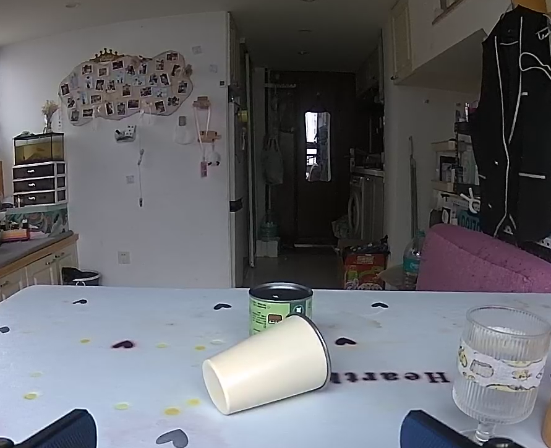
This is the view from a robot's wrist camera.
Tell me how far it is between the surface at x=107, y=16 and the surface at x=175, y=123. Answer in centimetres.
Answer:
~81.6 cm.
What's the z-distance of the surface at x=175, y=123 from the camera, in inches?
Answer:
~107.9 in.
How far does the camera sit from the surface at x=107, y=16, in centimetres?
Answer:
~247.9 cm.
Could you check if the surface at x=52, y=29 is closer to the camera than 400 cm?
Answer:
Yep.
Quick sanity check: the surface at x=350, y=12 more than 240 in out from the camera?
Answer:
Nope.
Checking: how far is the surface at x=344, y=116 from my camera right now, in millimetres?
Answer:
~4620 mm.
